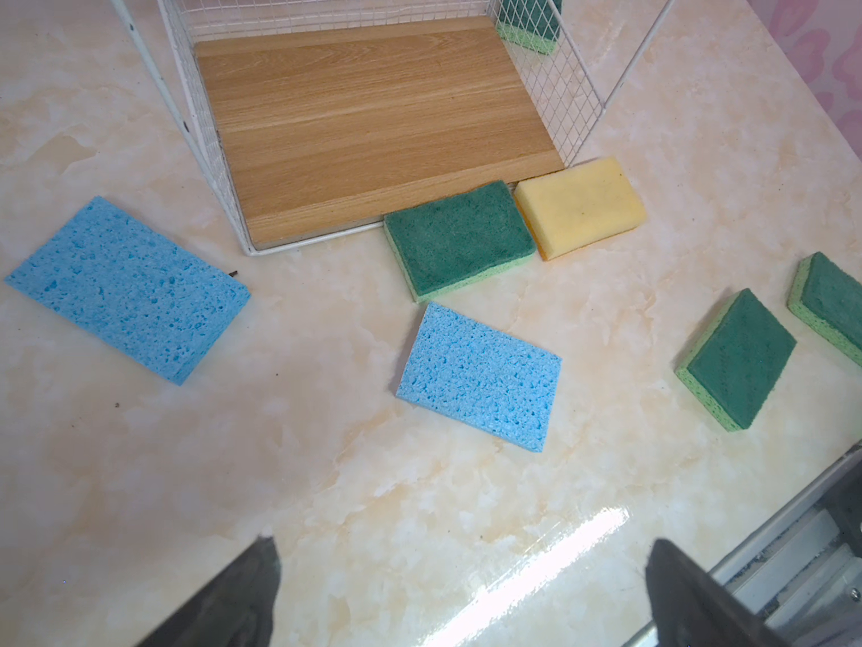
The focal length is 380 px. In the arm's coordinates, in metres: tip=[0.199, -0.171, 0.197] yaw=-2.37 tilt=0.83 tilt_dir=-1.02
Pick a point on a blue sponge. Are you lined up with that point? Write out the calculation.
Blue sponge: at (106, 274)
Where the gripper would land if it went straight down: (400, 510)
Error right in the picture ≈ -0.203 m
Error up in the picture ≈ 0.141 m
Picture right, in the arm's axes = (cos(yaw), sin(yaw)) = (cos(-2.37), sin(-2.37)) = (-0.717, -0.697)
Picture up, in the arm's axes = (-sin(yaw), cos(yaw)) = (0.697, -0.717)
Move = error right × picture right + error up × picture up = -0.203 × (-0.717, -0.697) + 0.141 × (0.697, -0.717) = (0.244, 0.040) m
New position = tip + move = (0.199, -0.171) + (0.244, 0.040) = (0.443, -0.131) m
Length of the move = √(0.244² + 0.040²) = 0.247 m
Lined up (within 0.02 m)? 0.247 ≥ 0.02, so no
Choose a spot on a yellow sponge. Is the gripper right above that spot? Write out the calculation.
Yellow sponge: at (582, 205)
Where the gripper would land if it went straight down: (400, 510)
Error right in the picture ≈ 0.154 m
Error up in the picture ≈ 0.245 m
Picture right, in the arm's axes = (cos(yaw), sin(yaw)) = (cos(-2.37), sin(-2.37)) = (-0.717, -0.697)
Picture up, in the arm's axes = (-sin(yaw), cos(yaw)) = (0.697, -0.717)
Move = error right × picture right + error up × picture up = 0.154 × (-0.717, -0.697) + 0.245 × (0.697, -0.717) = (0.060, -0.283) m
New position = tip + move = (0.199, -0.171) + (0.060, -0.283) = (0.259, -0.454) m
Length of the move = √(0.060² + (-0.283)²) = 0.289 m
Lined up (within 0.02 m)? 0.289 ≥ 0.02, so no
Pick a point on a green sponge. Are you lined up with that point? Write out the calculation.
Green sponge: at (730, 369)
Where the gripper would land if it went straight down: (400, 510)
Error right in the picture ≈ 0.285 m
Error up in the picture ≈ 0.105 m
Picture right, in the arm's axes = (cos(yaw), sin(yaw)) = (cos(-2.37), sin(-2.37)) = (-0.717, -0.697)
Picture up, in the arm's axes = (-sin(yaw), cos(yaw)) = (0.697, -0.717)
Move = error right × picture right + error up × picture up = 0.285 × (-0.717, -0.697) + 0.105 × (0.697, -0.717) = (-0.131, -0.274) m
New position = tip + move = (0.199, -0.171) + (-0.131, -0.274) = (0.068, -0.445) m
Length of the move = √((-0.131)² + (-0.274)²) = 0.304 m
Lined up (within 0.02 m)? 0.304 ≥ 0.02, so no
